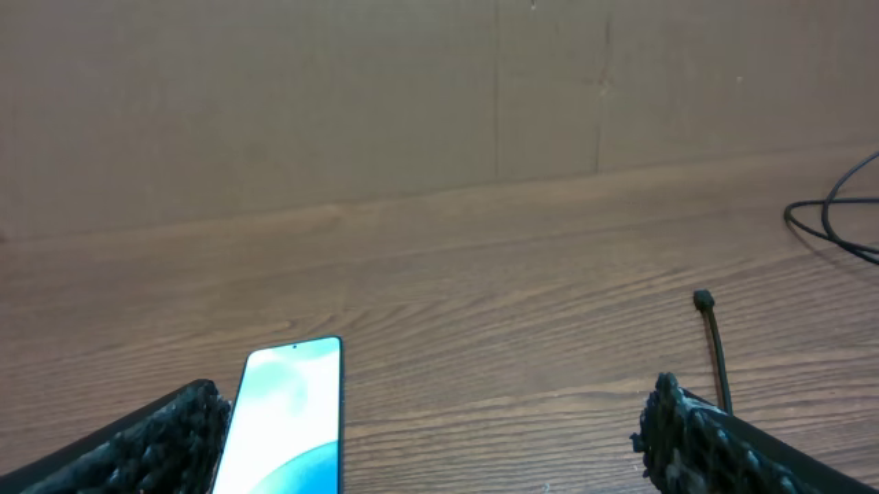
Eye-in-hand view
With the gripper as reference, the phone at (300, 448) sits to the left.
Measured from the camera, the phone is twenty-eight centimetres away.
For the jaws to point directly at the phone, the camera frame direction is down.
